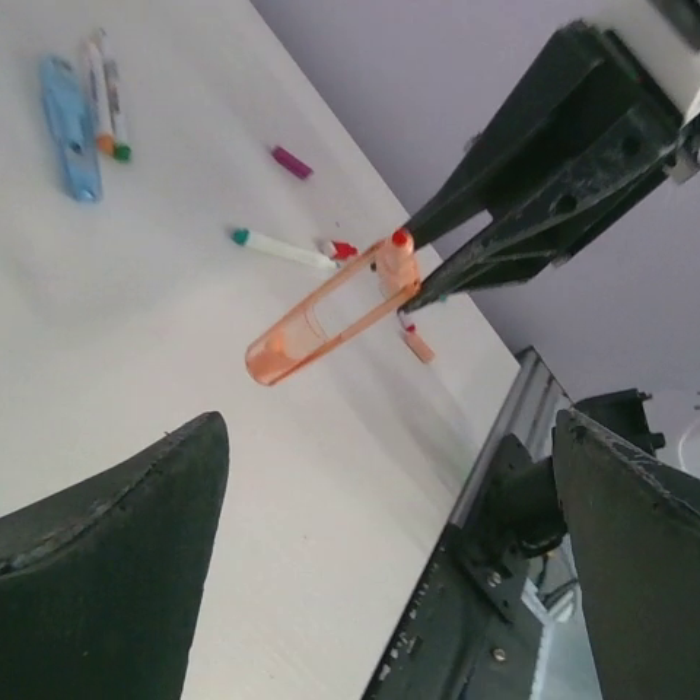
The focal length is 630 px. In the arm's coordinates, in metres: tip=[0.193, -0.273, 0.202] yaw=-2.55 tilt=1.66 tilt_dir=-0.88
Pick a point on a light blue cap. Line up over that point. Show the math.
Light blue cap: pixel (72, 129)
Going straight down, the gripper lands at: (42, 653)
Gap right in the image ≈ -0.109 m, after correcting for the viewing angle (in raw pixels, the point is right of the landing spot)
Gap up in the image ≈ 0.281 m
Image right, in the arm's axes = (cos(yaw), sin(yaw)) = (cos(-2.55), sin(-2.55)) = (-0.830, -0.558)
Image up, in the arm's axes = (-sin(yaw), cos(yaw)) = (0.558, -0.830)
Move = gap right × image right + gap up × image up = -0.109 × (-0.830, -0.558) + 0.281 × (0.558, -0.830) = (0.247, -0.172) m
Target = tip + move = (0.193, -0.273) + (0.247, -0.172) = (0.440, -0.445) m
Length of the move = √(0.247² + (-0.172)²) = 0.301 m
Lined up to begin with (within 0.02 m)? 0.301 ≥ 0.02, so no
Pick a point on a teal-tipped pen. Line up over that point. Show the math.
Teal-tipped pen: pixel (277, 247)
Going straight down, the gripper lands at: (42, 653)
Gap right in the image ≈ 0.047 m
Gap up in the image ≈ 0.318 m
Image right, in the arm's axes = (cos(yaw), sin(yaw)) = (cos(-2.55), sin(-2.55)) = (-0.830, -0.558)
Image up, in the arm's axes = (-sin(yaw), cos(yaw)) = (0.558, -0.830)
Move = gap right × image right + gap up × image up = 0.047 × (-0.830, -0.558) + 0.318 × (0.558, -0.830) = (0.138, -0.290) m
Target = tip + move = (0.193, -0.273) + (0.138, -0.290) = (0.331, -0.563) m
Length of the move = √(0.138² + (-0.290)²) = 0.321 m
Lined up to begin with (within 0.02 m)? 0.321 ≥ 0.02, so no
